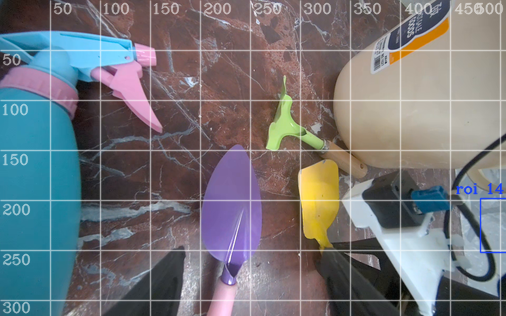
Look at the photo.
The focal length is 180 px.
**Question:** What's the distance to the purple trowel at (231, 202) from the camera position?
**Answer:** 0.155 meters

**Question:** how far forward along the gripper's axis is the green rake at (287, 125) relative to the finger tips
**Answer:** 0.144 meters

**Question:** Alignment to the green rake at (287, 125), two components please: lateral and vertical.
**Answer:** 0.043 meters to the right, then 0.023 meters up

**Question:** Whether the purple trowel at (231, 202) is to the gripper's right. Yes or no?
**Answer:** No

